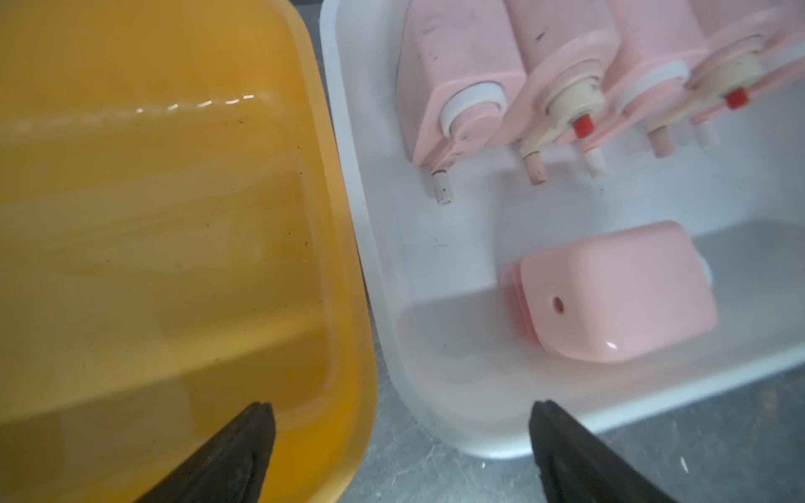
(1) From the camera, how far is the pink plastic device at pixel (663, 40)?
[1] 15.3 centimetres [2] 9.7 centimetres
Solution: [1] 15.3 centimetres
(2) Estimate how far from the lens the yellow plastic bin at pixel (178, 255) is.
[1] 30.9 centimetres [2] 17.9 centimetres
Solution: [2] 17.9 centimetres
